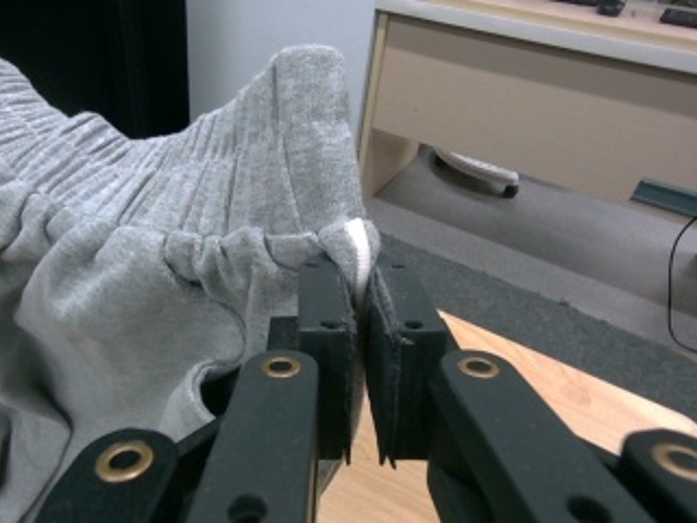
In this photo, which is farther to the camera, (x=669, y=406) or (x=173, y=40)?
(x=173, y=40)

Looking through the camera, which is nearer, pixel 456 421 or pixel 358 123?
pixel 456 421

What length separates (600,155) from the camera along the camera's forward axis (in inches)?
50.94

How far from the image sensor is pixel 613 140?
4.125 ft

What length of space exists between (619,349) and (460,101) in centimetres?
81.6

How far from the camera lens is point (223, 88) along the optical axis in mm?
1790

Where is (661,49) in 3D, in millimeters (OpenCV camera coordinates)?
(689, -471, 1100)

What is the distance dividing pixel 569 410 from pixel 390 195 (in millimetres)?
1512

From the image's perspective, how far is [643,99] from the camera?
1.179 meters

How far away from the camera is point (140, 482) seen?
0.050 metres

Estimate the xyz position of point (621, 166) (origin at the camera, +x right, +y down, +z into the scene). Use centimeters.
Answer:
(70.6, -24.6, 128.2)

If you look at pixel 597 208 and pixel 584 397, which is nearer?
pixel 584 397

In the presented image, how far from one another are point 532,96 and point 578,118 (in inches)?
5.04

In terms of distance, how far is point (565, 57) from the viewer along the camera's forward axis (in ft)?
3.964

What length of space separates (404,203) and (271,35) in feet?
2.491

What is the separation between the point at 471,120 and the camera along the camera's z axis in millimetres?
1414

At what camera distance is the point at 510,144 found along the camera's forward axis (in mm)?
1394
